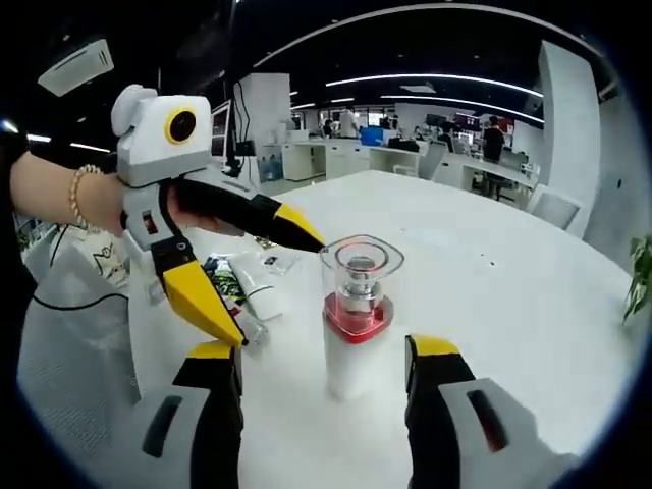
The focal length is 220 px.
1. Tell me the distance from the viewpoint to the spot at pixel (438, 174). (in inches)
about 73.9 inches
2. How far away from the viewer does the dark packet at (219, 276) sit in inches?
about 14.2 inches
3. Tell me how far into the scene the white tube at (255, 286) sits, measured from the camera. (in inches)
about 11.8 inches
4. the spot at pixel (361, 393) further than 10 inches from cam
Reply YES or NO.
NO
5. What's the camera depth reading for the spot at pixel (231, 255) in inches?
about 16.7 inches
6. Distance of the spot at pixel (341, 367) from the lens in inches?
about 5.5 inches
